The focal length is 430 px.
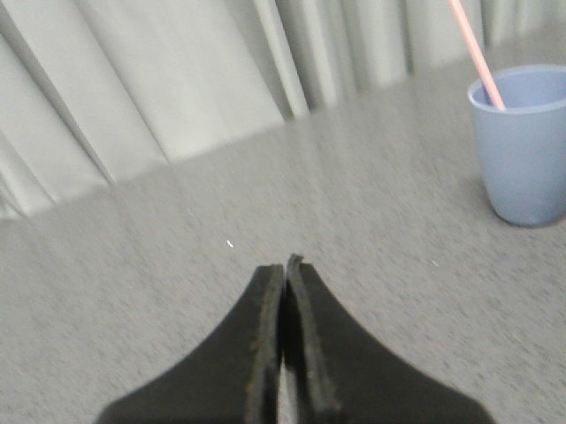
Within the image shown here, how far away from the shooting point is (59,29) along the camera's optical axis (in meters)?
0.557

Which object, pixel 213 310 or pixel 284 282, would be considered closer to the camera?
pixel 284 282

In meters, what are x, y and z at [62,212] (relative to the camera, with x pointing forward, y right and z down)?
(0.639, -0.324, 0.029)

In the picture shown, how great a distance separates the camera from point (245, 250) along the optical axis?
1.407 ft

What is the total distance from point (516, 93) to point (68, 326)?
0.439 meters

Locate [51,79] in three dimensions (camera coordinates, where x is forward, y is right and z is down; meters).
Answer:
(0.580, -0.308, -0.149)

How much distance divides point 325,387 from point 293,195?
430 millimetres

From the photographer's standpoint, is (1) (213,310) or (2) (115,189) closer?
(1) (213,310)

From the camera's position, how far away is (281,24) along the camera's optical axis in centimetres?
64.2

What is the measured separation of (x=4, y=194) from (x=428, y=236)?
0.614 m

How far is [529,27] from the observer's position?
729 millimetres

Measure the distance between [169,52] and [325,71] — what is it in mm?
239

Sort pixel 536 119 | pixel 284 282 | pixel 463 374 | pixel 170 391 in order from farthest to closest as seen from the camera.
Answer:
pixel 536 119 → pixel 463 374 → pixel 284 282 → pixel 170 391

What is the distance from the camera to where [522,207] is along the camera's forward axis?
33.5cm

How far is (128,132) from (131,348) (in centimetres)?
37.4

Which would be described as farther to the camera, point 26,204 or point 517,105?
point 26,204

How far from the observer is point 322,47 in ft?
2.195

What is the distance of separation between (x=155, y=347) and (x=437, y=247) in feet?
0.793

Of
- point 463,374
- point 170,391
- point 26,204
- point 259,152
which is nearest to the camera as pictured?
point 170,391

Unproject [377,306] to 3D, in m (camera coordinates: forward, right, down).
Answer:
(0.321, 0.069, 0.084)

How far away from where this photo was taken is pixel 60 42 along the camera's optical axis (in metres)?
0.563

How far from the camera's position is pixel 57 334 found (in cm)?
39.9

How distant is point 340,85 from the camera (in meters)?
0.707
